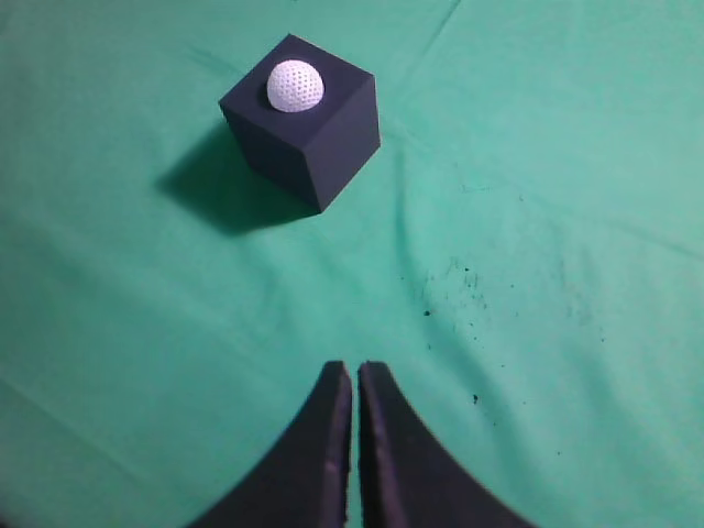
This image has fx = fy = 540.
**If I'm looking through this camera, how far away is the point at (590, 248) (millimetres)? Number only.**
394

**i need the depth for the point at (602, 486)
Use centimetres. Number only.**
32.1

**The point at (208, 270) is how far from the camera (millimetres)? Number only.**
418

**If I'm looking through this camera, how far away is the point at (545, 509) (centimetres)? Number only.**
31.8

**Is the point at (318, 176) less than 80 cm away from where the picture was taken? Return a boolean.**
True

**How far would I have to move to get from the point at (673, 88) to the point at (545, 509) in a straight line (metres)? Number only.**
0.351

